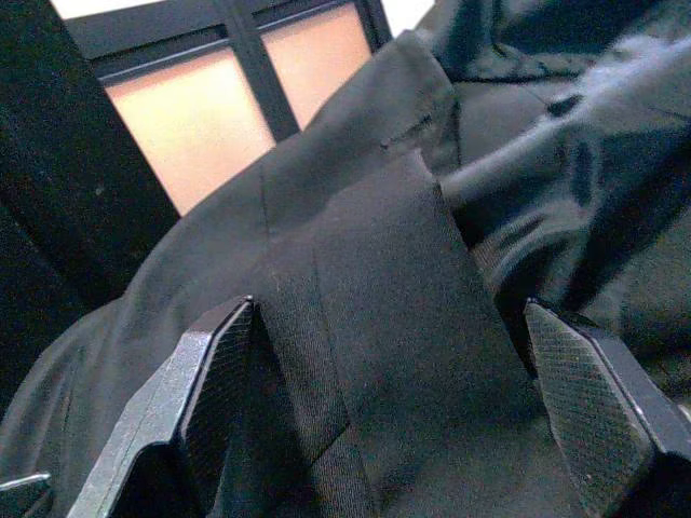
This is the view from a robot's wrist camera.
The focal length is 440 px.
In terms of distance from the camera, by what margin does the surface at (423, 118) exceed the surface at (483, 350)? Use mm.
80 millimeters
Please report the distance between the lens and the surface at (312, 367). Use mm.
104 millimeters
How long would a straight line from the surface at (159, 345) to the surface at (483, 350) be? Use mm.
92 millimeters
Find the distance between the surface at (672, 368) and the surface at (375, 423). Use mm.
66 millimeters
